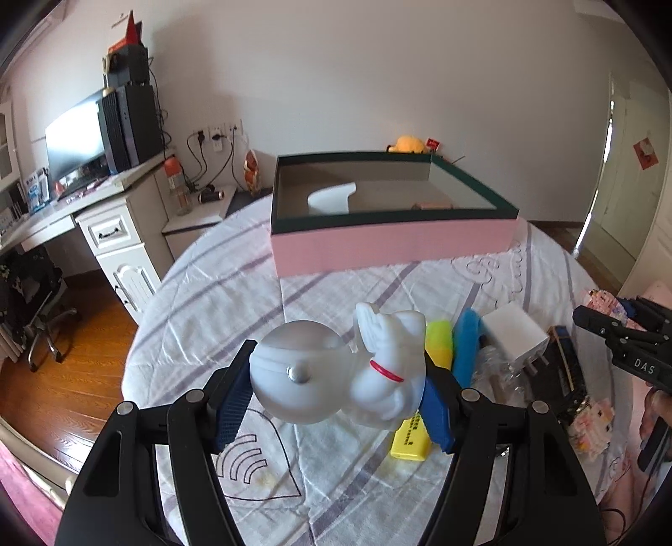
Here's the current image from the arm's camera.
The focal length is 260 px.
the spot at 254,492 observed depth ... 10.0 cm.
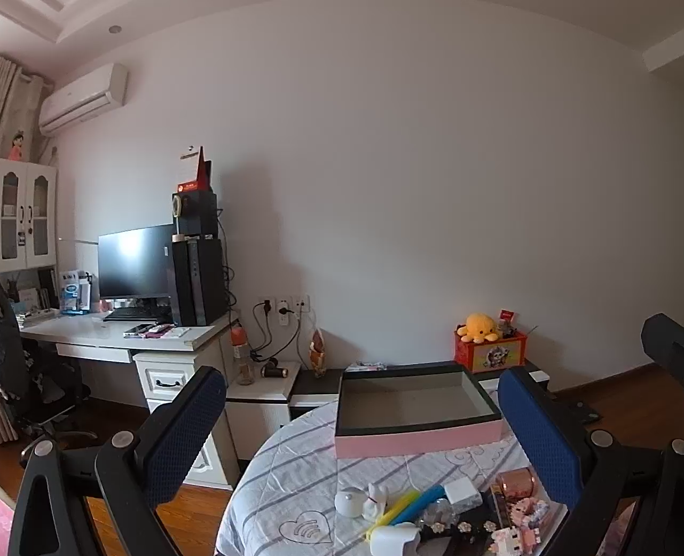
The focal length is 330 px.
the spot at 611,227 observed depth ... 151.7 cm.
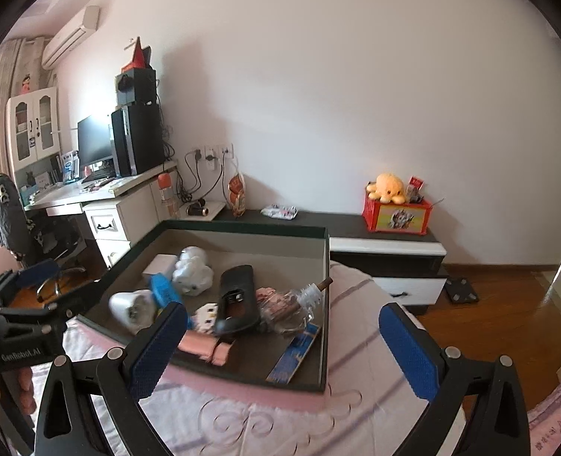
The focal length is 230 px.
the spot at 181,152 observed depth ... 123.5 cm.
